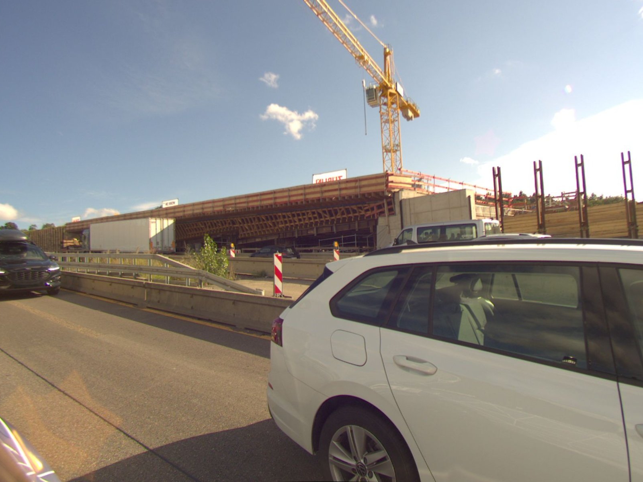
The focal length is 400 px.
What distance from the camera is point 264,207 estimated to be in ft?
116

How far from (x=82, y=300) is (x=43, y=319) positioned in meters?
3.27

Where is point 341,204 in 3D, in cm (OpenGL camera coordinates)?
(161, 282, -3189)

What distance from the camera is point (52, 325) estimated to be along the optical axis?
7.89m

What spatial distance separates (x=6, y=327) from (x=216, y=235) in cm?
3757

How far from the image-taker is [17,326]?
26.0ft

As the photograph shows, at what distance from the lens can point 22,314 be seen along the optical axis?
9.42m

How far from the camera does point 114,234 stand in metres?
41.6

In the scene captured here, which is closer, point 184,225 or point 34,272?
point 34,272

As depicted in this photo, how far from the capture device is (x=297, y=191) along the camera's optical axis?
32.8m

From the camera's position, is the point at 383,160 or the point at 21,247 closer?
the point at 21,247

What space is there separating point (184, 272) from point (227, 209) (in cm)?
2613

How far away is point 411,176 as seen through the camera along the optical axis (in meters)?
28.8

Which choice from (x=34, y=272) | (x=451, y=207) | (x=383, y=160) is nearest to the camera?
(x=34, y=272)

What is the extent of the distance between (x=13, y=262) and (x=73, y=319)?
18.1ft

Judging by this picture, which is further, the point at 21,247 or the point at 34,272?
the point at 21,247

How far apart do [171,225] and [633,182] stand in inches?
1365

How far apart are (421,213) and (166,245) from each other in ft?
77.8

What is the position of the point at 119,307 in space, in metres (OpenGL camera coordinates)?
(-5.03, -1.61, -10.13)

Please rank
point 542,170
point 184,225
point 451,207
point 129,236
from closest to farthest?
point 542,170, point 451,207, point 129,236, point 184,225

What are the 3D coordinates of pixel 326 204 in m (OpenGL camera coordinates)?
(0.43, 2.77, -31.45)

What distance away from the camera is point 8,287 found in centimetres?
1185

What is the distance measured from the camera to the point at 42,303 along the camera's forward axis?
11.1m
